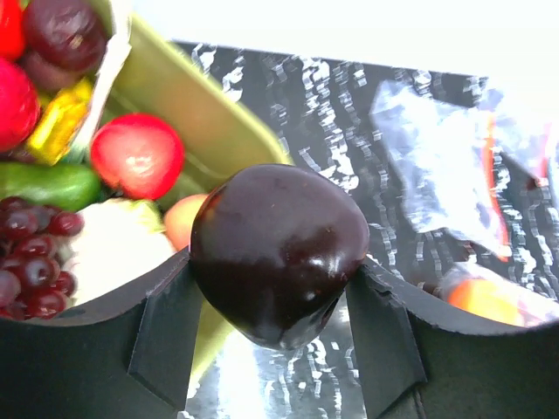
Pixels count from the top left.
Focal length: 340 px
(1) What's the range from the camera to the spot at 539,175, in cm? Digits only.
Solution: 62.7
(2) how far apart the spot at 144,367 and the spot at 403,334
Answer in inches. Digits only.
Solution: 2.5
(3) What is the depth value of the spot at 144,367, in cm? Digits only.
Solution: 8.0
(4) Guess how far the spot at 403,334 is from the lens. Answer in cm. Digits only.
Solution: 8.2
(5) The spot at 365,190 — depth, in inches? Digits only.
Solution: 18.9
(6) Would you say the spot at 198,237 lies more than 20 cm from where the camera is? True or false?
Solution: False
